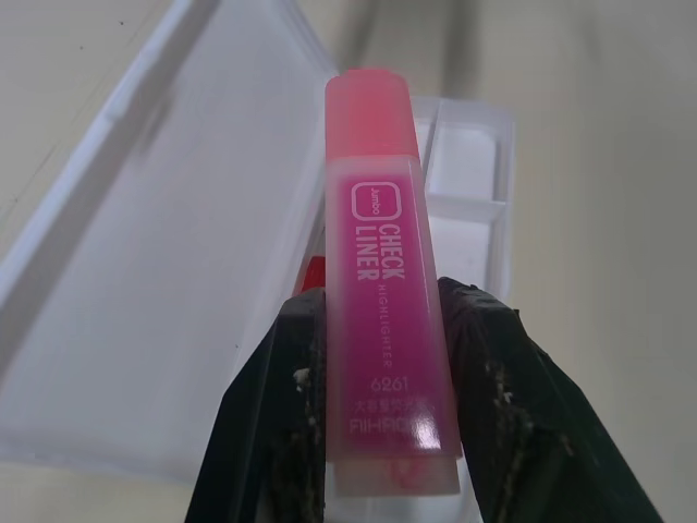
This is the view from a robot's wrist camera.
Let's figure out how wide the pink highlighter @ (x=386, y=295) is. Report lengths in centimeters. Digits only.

2.4

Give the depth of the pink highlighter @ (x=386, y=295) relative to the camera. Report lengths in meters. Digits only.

0.092

